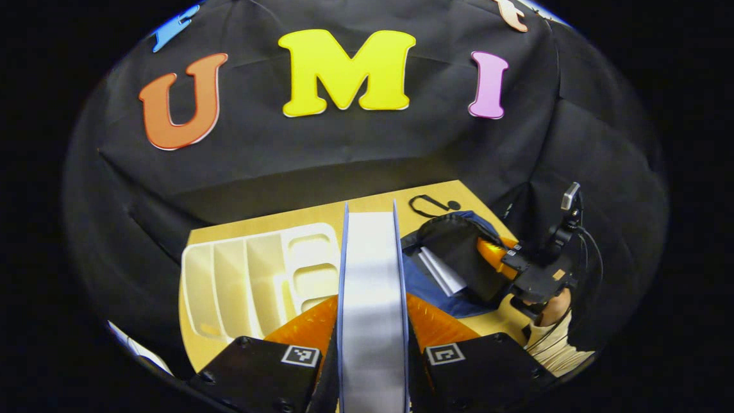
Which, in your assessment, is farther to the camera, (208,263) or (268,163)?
(268,163)

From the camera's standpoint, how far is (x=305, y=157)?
566 mm

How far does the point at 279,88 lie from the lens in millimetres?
403

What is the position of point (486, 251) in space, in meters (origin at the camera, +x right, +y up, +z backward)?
(0.200, -0.085, -0.295)

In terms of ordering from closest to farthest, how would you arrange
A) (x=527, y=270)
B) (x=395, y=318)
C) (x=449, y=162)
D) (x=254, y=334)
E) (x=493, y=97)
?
(x=395, y=318)
(x=527, y=270)
(x=254, y=334)
(x=493, y=97)
(x=449, y=162)

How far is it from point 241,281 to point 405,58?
2.527ft

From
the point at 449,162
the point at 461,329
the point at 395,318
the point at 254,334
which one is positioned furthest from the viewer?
the point at 449,162

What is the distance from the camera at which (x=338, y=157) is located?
0.600 m

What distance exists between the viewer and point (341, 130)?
0.543m

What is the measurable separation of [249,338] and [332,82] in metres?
0.565

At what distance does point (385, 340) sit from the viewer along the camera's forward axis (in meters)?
0.089

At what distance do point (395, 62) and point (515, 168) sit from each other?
65.1 cm

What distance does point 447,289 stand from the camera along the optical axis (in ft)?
1.397

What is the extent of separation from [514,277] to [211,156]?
74.5 cm

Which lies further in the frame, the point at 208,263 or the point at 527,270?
the point at 208,263

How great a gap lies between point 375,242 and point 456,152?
0.659m

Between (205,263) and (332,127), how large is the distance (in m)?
0.520

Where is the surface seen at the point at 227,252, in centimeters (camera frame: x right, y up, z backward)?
(-30.1, -11.1, -36.0)

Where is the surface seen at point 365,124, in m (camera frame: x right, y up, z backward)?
(-0.005, 0.267, -0.549)

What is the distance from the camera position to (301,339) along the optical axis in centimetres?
7.5

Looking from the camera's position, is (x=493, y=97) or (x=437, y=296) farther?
(x=493, y=97)

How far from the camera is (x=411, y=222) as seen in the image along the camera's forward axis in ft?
2.149

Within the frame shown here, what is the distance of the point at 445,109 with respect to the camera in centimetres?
54.9
